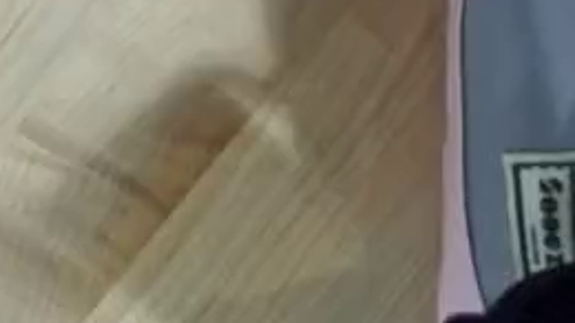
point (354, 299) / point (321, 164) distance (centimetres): 4.5
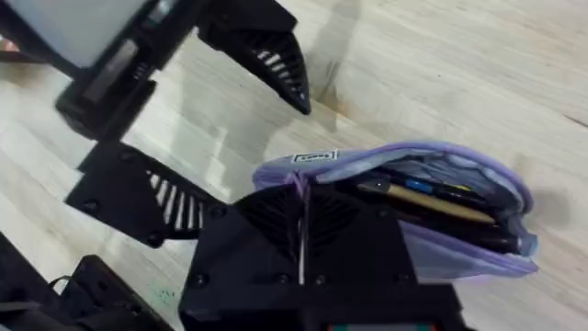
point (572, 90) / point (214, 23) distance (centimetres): 29.7
